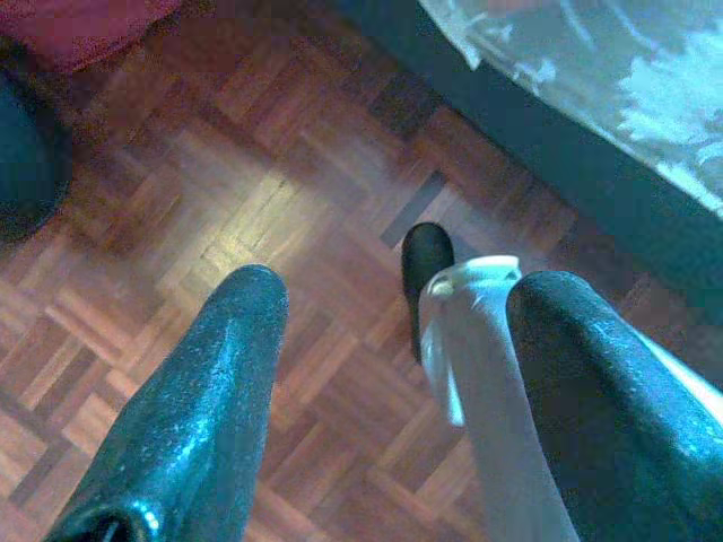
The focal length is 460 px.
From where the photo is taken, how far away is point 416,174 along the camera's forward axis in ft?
2.059

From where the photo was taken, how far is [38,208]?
1.847 ft

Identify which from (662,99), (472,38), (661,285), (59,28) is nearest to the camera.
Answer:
(662,99)

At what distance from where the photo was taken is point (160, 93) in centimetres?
62.3

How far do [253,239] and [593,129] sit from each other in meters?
0.437

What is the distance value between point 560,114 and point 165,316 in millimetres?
550

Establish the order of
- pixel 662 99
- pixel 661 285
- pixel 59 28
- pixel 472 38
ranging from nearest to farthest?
pixel 662 99 → pixel 472 38 → pixel 59 28 → pixel 661 285

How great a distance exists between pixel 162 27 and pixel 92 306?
395mm

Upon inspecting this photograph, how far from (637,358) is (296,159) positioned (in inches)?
23.70

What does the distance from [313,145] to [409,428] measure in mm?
418

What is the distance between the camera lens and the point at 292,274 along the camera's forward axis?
63.7cm

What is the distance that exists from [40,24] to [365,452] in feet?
2.126

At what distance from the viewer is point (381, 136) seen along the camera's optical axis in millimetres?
626

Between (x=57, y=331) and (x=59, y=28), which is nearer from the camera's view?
(x=59, y=28)

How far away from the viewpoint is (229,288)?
85 mm

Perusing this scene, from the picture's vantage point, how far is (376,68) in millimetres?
619

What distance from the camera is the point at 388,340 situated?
25.15 inches

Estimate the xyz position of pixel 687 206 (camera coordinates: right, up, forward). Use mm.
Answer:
(281, 55, 394)

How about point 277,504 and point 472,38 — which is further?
point 277,504

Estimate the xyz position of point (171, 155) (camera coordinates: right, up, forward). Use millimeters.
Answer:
(-267, 157, 629)

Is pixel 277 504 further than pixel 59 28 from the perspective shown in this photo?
Yes

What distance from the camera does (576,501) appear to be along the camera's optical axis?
0.073 m

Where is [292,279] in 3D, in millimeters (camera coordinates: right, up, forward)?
(-101, -15, 638)
